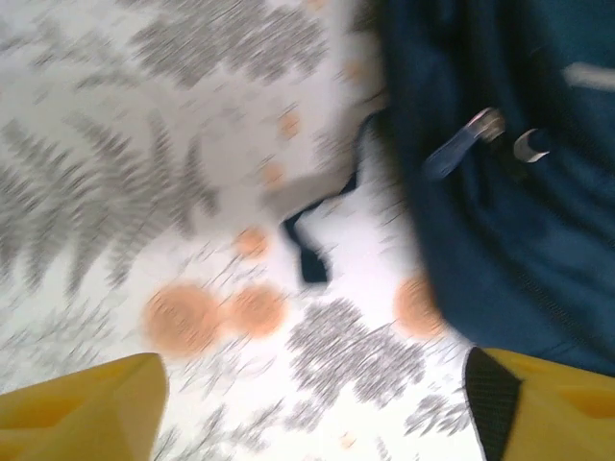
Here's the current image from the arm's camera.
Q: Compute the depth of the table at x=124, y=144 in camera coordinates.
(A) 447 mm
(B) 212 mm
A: B
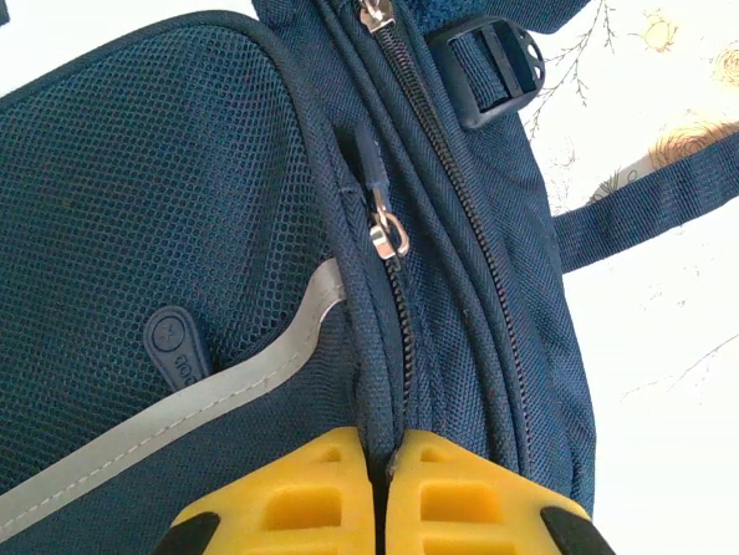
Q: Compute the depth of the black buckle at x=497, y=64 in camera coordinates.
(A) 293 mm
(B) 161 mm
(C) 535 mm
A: B
